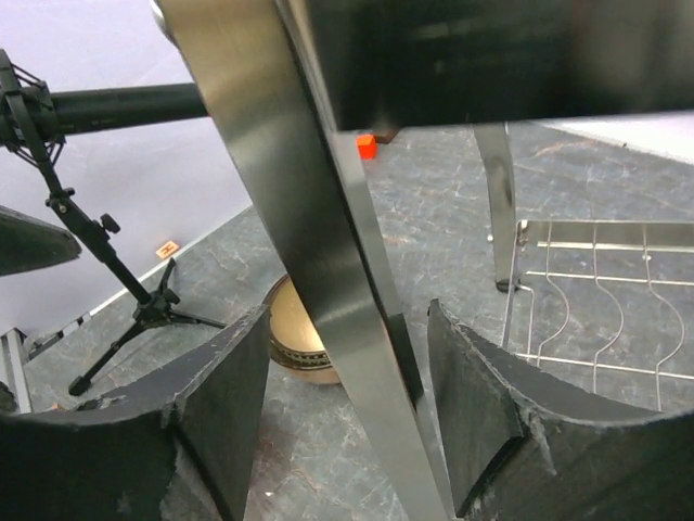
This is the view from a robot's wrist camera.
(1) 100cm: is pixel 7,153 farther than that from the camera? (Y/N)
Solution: N
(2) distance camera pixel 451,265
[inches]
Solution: 19.5in
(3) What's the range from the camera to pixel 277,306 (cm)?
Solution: 43.2cm
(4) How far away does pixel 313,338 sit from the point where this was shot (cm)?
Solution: 39.5cm
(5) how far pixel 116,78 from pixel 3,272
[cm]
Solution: 47.0cm
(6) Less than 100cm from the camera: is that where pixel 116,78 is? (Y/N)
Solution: Y
